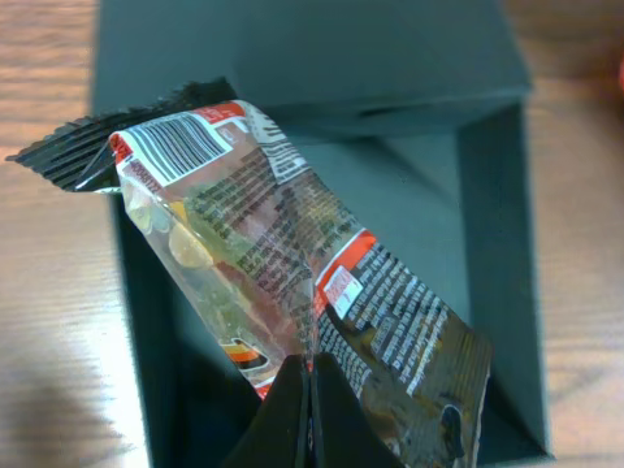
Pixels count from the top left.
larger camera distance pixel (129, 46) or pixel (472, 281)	pixel (472, 281)
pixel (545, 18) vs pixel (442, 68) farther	pixel (545, 18)
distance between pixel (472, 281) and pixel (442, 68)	140 mm
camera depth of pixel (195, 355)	270 mm
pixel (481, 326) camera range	265 mm
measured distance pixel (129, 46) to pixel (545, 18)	255 mm
